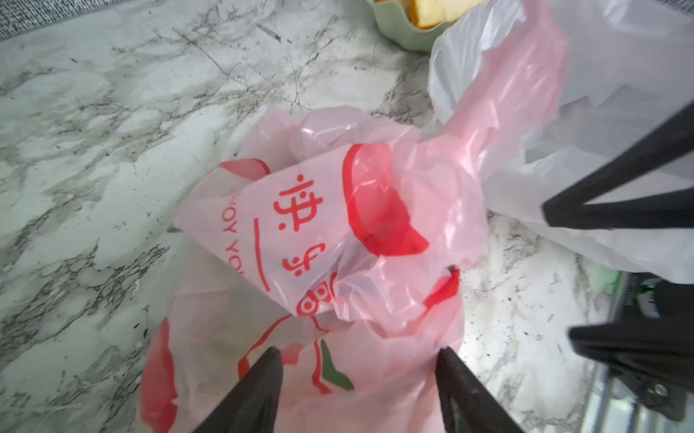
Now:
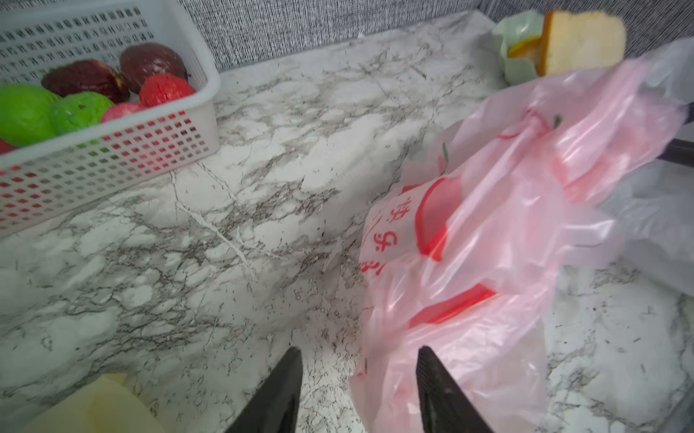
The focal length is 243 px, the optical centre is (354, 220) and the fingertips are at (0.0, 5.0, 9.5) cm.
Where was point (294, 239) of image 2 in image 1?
[91, 361]
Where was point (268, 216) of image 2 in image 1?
[31, 337]
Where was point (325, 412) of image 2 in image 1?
out of view
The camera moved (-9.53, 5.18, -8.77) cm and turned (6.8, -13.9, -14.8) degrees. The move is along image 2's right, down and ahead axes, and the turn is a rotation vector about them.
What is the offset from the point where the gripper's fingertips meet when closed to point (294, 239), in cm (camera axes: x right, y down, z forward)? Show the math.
In image 1: (91, 361)
Lens distortion: small
Corrected for the turn = (91, 361) rotated by (-6.8, 13.9, 14.8) degrees = (160, 311)
Disparity in x = 160 - 294 = -134 px
Pixels from centre = 160 - 354 = -194 px
Depth = (focal length × move right - pixels from centre × move ahead) / disparity = (243 × (-9.53) - (-194) × (-8.77)) / (-134) = (-2315.79 - 1701.38) / (-134) = -4017.17 / (-134) = 30.0 cm
Right of the camera = (x - centre x) × depth / focal length = (294 - 354) × 30.0 / 243 = -7.4 cm
Down from the camera = (y - centre y) × depth / focal length = (239 - 220) × 30.0 / 243 = 2.3 cm
From the fingertips = (right, down, depth) - fingertips = (-7.4, 2.3, 30.0) - (0.0, 5.0, 9.5) = (-7.4, -2.7, 20.5) cm
Is that point where the fingertips would close? no
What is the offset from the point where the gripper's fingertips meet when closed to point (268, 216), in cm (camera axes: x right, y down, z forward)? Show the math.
In image 1: (31, 337)
Lens distortion: small
Corrected for the turn = (31, 337) rotated by (-6.8, 13.9, 14.8) degrees = (131, 277)
Disparity in x = 131 - 268 = -137 px
Pixels from centre = 131 - 354 = -223 px
Depth = (focal length × move right - pixels from centre × move ahead) / disparity = (243 × (-9.53) - (-223) × (-8.77)) / (-137) = (-2315.79 - 1955.71) / (-137) = -4271.5 / (-137) = 31.2 cm
Right of the camera = (x - centre x) × depth / focal length = (268 - 354) × 31.2 / 243 = -11.0 cm
Down from the camera = (y - centre y) × depth / focal length = (216 - 220) × 31.2 / 243 = -0.5 cm
From the fingertips = (right, down, depth) - fingertips = (-11.0, -0.5, 31.2) - (0.0, 5.0, 9.5) = (-11.0, -5.5, 21.7) cm
Is that point where the fingertips would close? no
